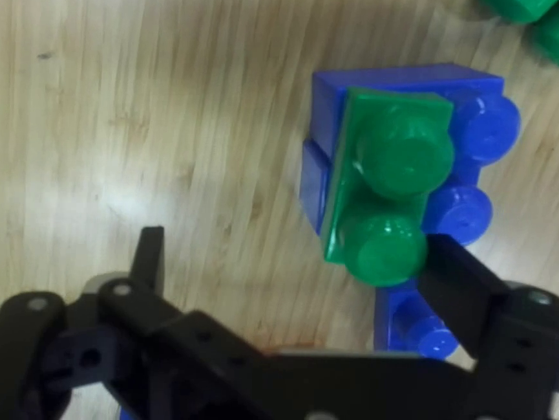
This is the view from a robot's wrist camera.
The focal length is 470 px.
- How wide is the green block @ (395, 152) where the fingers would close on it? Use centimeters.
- 3.1 cm
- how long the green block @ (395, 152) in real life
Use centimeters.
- 6.2 cm
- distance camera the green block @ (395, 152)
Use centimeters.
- 13.9 cm
